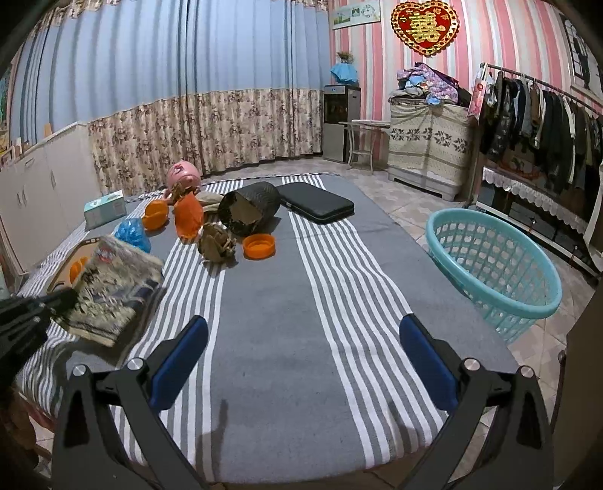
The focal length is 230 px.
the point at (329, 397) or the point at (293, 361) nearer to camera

point at (329, 397)

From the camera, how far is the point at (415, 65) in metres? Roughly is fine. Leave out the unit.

1.5

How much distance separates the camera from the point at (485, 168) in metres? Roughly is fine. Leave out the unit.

1.4

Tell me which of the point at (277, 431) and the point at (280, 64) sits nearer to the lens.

point at (277, 431)

